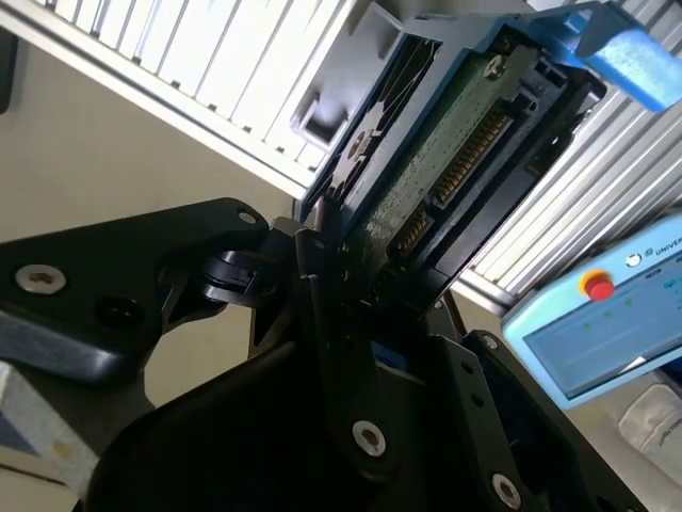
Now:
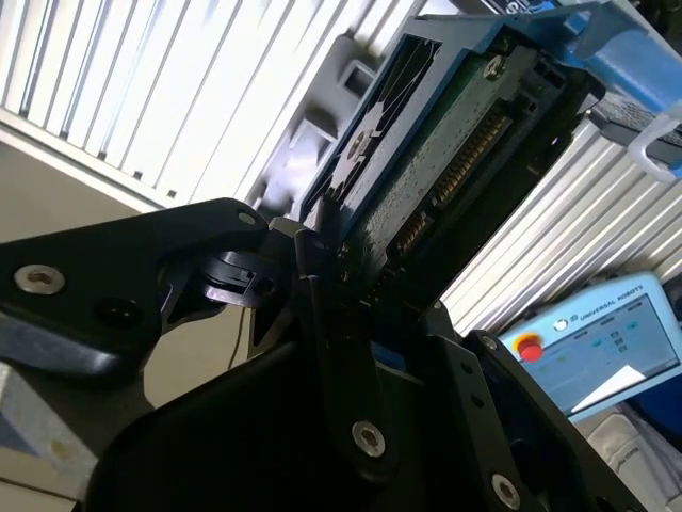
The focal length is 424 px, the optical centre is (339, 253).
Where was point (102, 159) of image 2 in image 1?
[137, 63]
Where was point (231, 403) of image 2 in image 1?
on the gripper
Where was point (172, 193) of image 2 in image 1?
[212, 107]
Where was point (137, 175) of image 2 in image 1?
[175, 84]
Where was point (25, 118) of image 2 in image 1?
[52, 12]
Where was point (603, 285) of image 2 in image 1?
[679, 215]
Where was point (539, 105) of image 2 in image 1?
moved
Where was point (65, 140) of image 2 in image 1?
[97, 39]
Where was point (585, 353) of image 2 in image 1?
[655, 296]
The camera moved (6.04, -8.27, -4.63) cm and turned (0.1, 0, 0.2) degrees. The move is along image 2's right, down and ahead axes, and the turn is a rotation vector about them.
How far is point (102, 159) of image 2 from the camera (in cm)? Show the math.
In image 1: (137, 63)
Lens distortion: small
Corrected for the turn = (137, 63) rotated by (-0.1, 0, -0.2) degrees = (136, 65)
Parallax in y = 65 − 159 = -94 px
Pixels from centre = 65 − 253 = -188 px
Depth = (focal length × move down − pixels from centre × move ahead) / parallax = (424 × (-8.27) − (-188) × (-4.63)) / (-94) = (-3506.48 − 870.44) / (-94) = -4376.92 / (-94) = 46.6 cm
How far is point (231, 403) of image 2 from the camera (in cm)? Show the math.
In image 1: it moves with the camera, so can't triangulate
Estimated depth ≈ 7.1 cm
